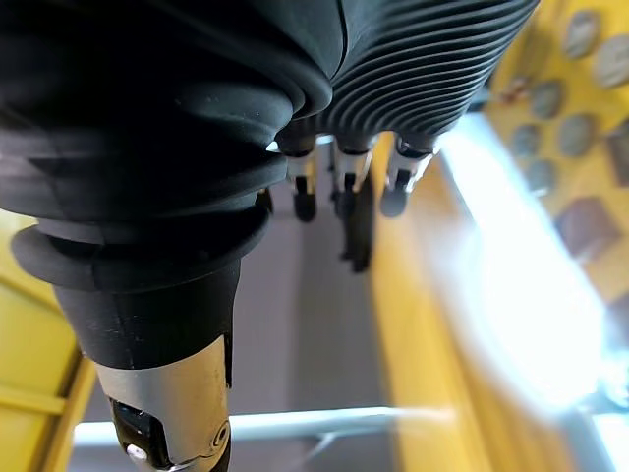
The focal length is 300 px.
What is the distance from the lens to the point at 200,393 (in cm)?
6.7

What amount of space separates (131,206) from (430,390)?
0.883ft

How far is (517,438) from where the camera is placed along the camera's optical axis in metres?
0.18

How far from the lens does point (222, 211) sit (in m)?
0.06

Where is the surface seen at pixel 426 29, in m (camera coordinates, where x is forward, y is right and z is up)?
(0.063, 0.025, 0.047)

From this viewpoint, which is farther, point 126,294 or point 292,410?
point 292,410

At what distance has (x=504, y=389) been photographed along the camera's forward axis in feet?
0.62

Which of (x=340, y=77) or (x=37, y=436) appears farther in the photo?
(x=37, y=436)

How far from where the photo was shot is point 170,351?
0.198 ft

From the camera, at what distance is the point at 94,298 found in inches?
2.11

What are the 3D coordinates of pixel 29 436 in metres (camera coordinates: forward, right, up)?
(0.457, -0.438, -0.296)

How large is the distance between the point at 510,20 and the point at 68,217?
0.322 ft

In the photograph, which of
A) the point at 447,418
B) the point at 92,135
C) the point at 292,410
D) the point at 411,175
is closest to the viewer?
the point at 92,135

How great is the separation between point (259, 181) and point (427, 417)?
1.046 feet

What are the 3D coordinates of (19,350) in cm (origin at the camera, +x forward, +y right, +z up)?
(47.7, -47.0, -16.7)

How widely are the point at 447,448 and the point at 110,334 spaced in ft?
0.86

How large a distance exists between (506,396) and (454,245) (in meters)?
0.11

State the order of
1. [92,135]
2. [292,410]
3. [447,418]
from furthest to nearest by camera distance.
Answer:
[292,410]
[447,418]
[92,135]

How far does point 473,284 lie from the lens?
0.726 ft

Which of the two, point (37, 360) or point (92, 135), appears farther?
point (37, 360)

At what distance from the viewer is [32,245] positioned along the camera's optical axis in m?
0.05

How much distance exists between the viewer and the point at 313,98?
6.3 cm
